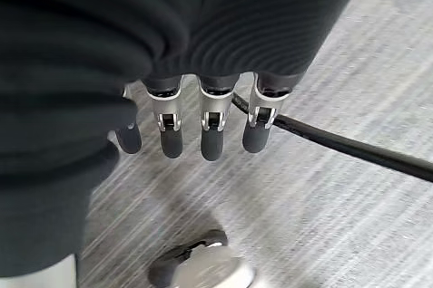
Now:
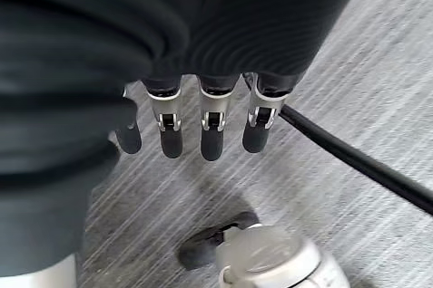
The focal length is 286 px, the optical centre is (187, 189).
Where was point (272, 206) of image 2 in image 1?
[240, 223]
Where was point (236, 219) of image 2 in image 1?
[204, 237]
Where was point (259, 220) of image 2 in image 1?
[226, 238]
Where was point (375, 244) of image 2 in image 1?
[334, 260]
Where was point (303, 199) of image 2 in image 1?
[269, 218]
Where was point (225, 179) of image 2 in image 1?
[196, 198]
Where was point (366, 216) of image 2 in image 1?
[325, 233]
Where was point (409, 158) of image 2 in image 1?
[363, 180]
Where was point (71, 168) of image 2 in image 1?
on the gripper
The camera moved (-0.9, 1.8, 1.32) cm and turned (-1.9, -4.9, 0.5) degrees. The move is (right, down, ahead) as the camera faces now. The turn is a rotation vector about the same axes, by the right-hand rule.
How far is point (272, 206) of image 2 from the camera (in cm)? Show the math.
In image 1: (240, 223)
Lens distortion: small
Without the rotation = (240, 223) rotated by (1.9, 4.9, -0.5) degrees = (266, 213)
Disparity in y = 213 - 206 = 7 px, too small to triangulate
Estimated depth: about 55.3 cm
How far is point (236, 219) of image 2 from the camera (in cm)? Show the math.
In image 1: (204, 237)
Lens distortion: small
Without the rotation = (204, 237) rotated by (1.9, 4.9, -0.5) degrees = (229, 227)
Disparity in y = 227 - 219 = 8 px, too small to triangulate
Estimated depth: about 55.3 cm
